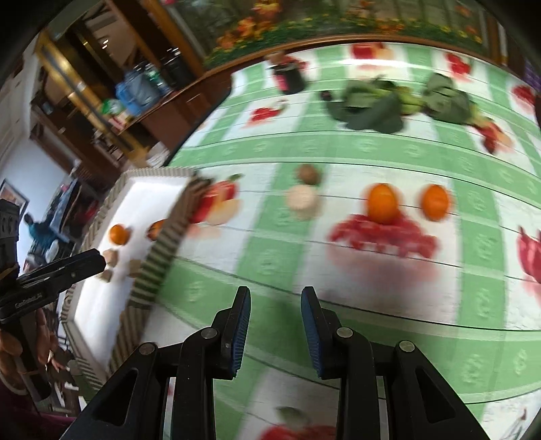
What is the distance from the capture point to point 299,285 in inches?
6.46

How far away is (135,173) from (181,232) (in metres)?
0.199

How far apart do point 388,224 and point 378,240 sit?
0.059 ft

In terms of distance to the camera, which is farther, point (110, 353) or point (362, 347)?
point (110, 353)

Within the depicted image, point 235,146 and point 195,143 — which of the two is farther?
point 195,143

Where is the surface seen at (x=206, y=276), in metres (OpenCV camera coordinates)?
(-0.066, 0.037, 0.202)

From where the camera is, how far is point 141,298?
19.6cm

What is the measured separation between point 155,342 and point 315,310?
0.633ft

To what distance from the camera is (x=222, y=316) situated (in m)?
0.093

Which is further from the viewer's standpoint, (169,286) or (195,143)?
(195,143)

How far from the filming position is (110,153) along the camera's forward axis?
302.5 cm

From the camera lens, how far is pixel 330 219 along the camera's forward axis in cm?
18.0

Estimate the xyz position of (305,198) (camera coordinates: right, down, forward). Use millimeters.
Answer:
(28, -37, 176)

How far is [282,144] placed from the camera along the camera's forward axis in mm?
255

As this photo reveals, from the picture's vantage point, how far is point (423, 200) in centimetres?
13.6

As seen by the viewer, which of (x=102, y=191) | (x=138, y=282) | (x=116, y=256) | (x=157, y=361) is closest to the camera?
(x=157, y=361)

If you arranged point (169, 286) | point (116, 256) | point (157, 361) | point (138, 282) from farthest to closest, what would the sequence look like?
1. point (116, 256)
2. point (169, 286)
3. point (138, 282)
4. point (157, 361)

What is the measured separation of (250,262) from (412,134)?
0.242 m

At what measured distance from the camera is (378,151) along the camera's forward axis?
194 millimetres

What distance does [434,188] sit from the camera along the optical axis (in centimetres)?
12.8

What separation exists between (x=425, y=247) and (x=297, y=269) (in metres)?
0.111

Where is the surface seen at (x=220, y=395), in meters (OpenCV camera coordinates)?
(-0.044, 0.131, 0.138)

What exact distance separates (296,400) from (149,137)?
2.220 meters
